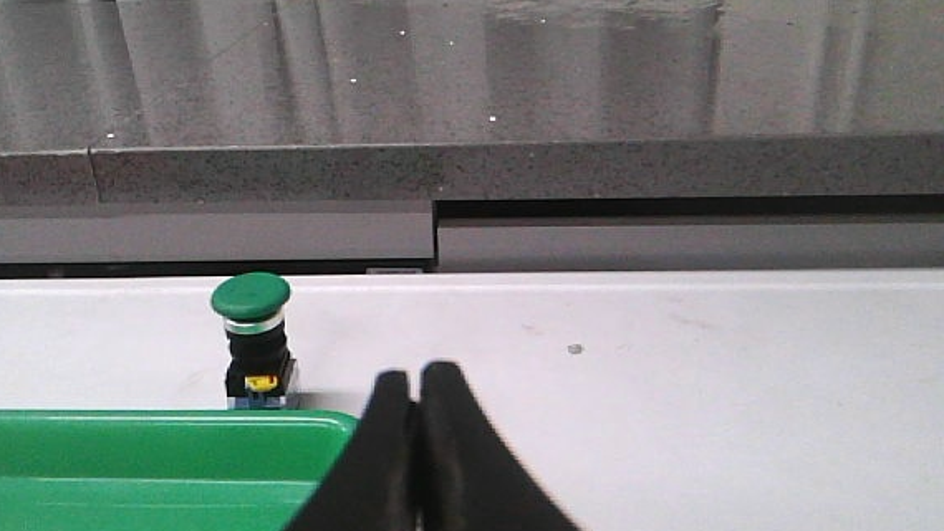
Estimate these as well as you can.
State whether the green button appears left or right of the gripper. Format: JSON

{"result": "left"}

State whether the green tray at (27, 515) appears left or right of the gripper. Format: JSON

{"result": "left"}

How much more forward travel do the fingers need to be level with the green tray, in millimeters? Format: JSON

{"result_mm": 200}

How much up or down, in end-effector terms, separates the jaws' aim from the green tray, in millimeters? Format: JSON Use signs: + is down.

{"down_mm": 191}

